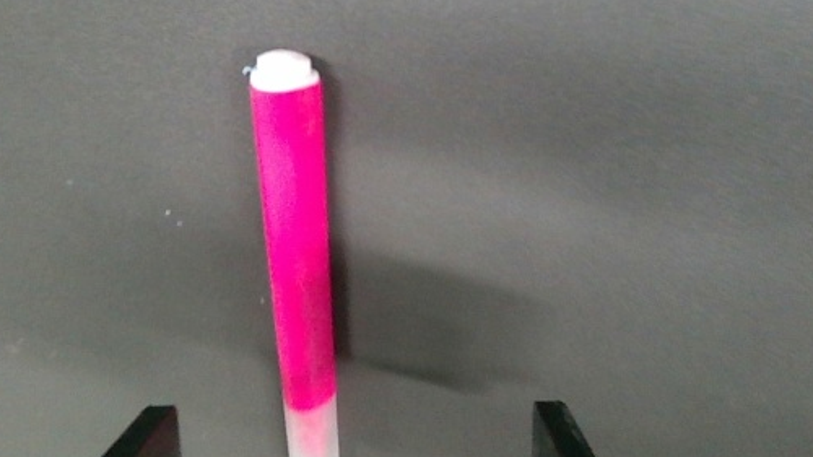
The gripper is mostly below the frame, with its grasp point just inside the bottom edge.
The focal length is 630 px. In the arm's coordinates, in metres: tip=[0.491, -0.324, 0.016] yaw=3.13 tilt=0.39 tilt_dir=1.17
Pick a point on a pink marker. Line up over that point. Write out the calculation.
Pink marker: at (283, 80)
Spot straight below the gripper: (374, 387)
Gap right in the image: about -0.013 m
Gap up in the image: about 0.094 m
Image right, in the arm's axes = (cos(yaw), sin(yaw)) = (cos(3.13), sin(3.13)) = (-1.000, 0.012)
Image up, in the arm's axes = (-sin(yaw), cos(yaw)) = (-0.012, -1.000)
Move = gap right * image right + gap up * image up = -0.013 * (-1.000, 0.012) + 0.094 * (-0.012, -1.000) = (0.012, -0.094) m
Goal = tip + move = (0.491, -0.324) + (0.012, -0.094) = (0.503, -0.418) m
Length of the move = sqrt(0.012^2 + (-0.094)^2) = 0.095 m
Lined up before the move (within 0.02 m)? 0.095 >= 0.02, so no
